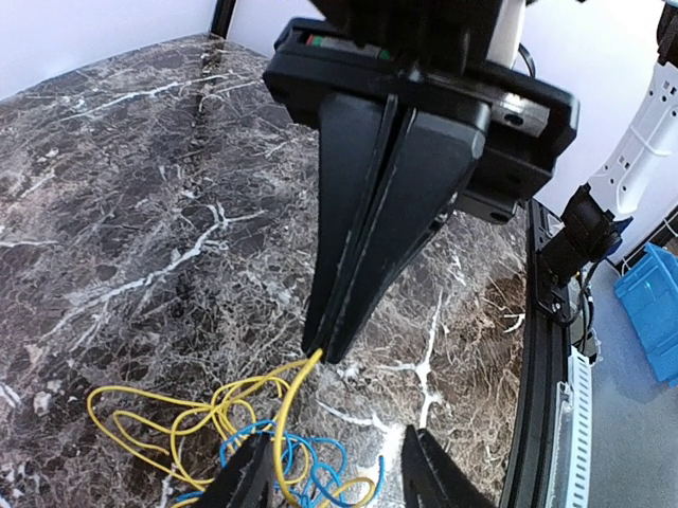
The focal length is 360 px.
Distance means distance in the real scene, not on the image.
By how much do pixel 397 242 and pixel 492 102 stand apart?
5.1 centimetres

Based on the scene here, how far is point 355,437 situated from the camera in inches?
9.30

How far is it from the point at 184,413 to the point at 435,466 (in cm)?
18.8

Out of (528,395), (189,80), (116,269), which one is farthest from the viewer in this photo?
(189,80)

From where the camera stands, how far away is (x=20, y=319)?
19.2 cm

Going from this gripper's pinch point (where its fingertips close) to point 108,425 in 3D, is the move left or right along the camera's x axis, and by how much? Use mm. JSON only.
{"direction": "left", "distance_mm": 140}

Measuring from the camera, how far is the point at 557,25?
1.420 feet

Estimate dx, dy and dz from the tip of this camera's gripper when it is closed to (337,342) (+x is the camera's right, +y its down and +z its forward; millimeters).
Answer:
(0, -28, 14)

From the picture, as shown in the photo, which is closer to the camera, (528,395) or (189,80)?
(528,395)

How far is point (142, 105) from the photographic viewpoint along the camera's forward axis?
388 mm

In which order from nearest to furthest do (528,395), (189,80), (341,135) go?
(341,135), (528,395), (189,80)

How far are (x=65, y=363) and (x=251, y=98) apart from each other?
1.374 ft

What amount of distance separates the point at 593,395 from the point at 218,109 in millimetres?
602

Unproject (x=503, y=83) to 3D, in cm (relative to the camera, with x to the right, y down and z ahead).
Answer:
(5.1, -5.0, 9.0)

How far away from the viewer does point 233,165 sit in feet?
1.224

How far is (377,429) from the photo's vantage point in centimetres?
24.6

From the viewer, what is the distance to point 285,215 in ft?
1.155

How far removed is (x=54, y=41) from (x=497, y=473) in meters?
0.743

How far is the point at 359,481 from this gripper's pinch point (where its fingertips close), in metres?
0.159

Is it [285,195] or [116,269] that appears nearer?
[116,269]

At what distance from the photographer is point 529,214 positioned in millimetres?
576

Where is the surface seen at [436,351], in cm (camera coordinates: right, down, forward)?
(9.6, 8.7, 31.1)

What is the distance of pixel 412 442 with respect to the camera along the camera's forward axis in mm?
82

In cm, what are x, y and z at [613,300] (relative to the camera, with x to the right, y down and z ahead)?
(51.1, 8.1, 51.3)

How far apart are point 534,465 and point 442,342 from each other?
0.154m

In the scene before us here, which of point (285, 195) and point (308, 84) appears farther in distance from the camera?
point (285, 195)

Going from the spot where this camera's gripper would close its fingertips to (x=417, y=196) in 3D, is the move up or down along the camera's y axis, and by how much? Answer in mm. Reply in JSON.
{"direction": "up", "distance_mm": 70}
